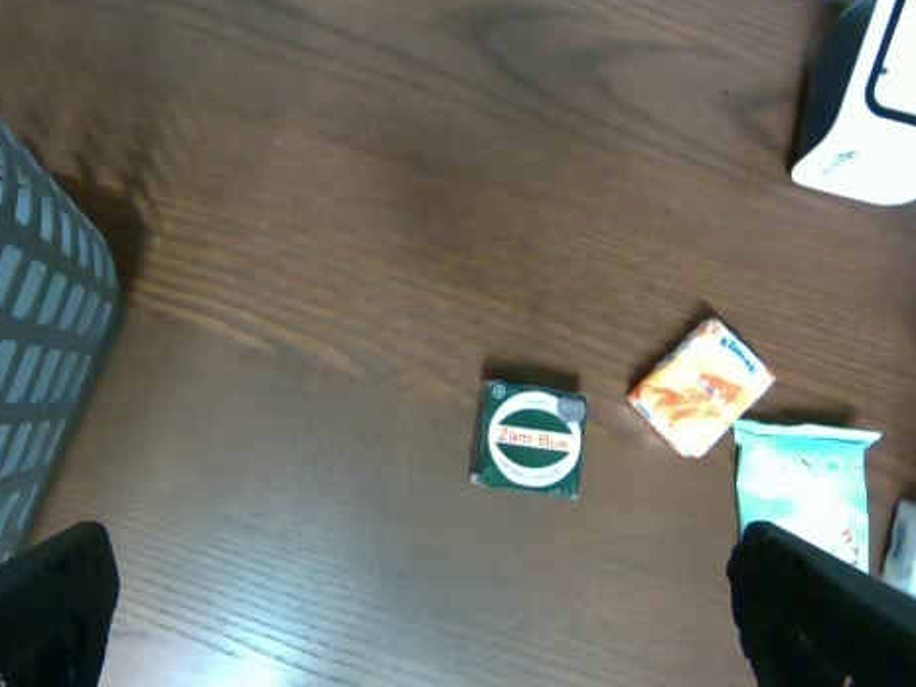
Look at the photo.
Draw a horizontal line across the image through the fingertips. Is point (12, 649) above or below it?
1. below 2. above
1
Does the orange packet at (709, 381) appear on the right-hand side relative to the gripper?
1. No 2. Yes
2
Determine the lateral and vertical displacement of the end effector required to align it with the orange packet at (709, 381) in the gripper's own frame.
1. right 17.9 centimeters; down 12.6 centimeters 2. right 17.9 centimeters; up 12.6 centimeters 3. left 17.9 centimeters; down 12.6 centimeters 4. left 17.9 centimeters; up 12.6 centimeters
1
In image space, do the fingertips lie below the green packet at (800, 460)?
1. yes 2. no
1
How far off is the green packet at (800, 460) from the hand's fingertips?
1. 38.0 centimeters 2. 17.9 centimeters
1
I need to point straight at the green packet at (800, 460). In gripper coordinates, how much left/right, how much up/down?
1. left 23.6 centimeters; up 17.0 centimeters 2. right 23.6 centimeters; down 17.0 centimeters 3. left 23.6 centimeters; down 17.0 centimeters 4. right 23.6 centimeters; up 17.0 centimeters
2
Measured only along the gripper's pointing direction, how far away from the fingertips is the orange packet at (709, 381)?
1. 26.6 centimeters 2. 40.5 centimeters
1
